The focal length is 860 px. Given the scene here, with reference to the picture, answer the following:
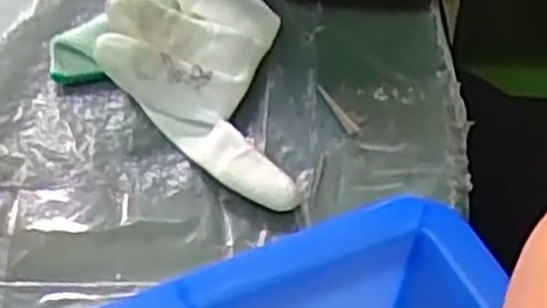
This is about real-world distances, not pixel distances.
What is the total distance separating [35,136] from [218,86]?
0.087 meters

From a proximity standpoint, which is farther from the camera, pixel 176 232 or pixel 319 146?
pixel 319 146

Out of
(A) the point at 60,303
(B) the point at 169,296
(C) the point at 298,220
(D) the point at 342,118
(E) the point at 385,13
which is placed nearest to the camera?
(B) the point at 169,296

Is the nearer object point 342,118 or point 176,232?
point 176,232

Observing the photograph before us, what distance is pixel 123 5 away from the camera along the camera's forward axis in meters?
0.391

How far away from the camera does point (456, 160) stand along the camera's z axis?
1.274 ft

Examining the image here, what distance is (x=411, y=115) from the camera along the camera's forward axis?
0.408 meters

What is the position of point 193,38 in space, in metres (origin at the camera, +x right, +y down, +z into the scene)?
(-0.038, -0.054, 0.403)

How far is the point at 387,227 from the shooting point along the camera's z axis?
0.864ft

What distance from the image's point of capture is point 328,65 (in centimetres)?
42.3

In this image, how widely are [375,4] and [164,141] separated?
0.469 ft

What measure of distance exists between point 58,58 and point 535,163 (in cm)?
29.2

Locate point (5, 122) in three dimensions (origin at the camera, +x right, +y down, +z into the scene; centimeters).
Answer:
(-12.3, -1.4, 38.8)

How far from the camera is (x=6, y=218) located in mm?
355

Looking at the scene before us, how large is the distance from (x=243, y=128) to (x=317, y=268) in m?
0.142

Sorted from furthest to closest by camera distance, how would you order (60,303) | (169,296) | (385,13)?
(385,13) → (60,303) → (169,296)

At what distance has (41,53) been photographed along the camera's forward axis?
0.424 metres

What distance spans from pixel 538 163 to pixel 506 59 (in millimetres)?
77

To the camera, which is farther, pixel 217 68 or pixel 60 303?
pixel 217 68

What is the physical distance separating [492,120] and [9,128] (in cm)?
27.8

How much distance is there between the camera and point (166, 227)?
35.2cm

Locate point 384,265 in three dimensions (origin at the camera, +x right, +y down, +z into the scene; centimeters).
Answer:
(3.5, 3.5, 27.1)

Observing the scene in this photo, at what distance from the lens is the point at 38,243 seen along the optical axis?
1.133 ft
